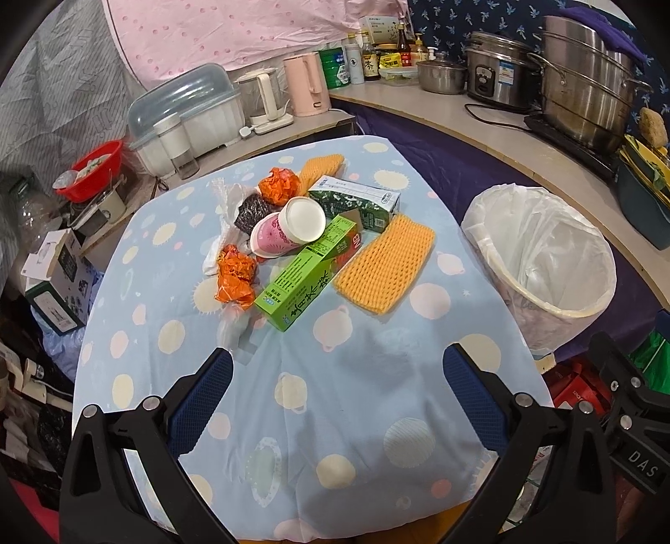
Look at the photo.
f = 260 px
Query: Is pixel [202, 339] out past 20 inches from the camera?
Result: No
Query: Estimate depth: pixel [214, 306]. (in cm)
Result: Approximately 30.3 centimetres
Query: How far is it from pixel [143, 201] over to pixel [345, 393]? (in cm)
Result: Approximately 81.2 centimetres
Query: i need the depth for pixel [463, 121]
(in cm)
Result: Approximately 50.6 centimetres
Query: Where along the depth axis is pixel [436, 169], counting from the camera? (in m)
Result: Approximately 0.681 metres
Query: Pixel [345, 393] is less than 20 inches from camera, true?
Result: Yes
